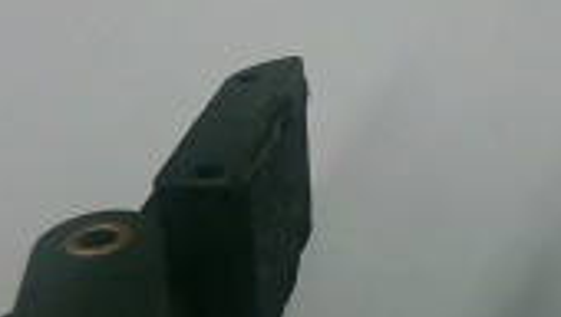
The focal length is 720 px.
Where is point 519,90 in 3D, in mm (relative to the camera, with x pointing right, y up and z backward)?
(57, 16, -164)

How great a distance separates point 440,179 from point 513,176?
0.053 ft

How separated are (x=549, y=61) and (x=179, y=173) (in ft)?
0.38

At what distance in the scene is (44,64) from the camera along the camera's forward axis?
21.8 centimetres

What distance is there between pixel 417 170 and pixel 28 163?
0.10 m

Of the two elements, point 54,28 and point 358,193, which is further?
point 54,28

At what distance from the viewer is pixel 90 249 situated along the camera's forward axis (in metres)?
0.08

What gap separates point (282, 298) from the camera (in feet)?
0.30

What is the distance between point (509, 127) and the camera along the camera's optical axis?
15.9 cm

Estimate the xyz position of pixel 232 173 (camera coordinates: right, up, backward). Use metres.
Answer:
(-0.005, -0.002, -0.079)

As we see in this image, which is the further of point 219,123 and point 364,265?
point 364,265

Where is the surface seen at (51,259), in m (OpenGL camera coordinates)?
(-0.022, -0.010, -0.077)

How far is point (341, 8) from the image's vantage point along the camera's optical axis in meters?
0.20

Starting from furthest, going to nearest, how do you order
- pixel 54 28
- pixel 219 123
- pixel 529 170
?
pixel 54 28
pixel 529 170
pixel 219 123

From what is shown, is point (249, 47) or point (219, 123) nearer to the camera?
point (219, 123)

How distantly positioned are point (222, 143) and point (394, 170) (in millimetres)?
84

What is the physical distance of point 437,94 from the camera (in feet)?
0.56

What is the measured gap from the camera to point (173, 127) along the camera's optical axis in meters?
0.19

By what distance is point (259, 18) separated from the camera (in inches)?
8.00

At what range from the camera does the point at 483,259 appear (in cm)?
14.5

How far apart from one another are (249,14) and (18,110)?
0.07 m

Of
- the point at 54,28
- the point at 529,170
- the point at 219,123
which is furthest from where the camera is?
the point at 54,28
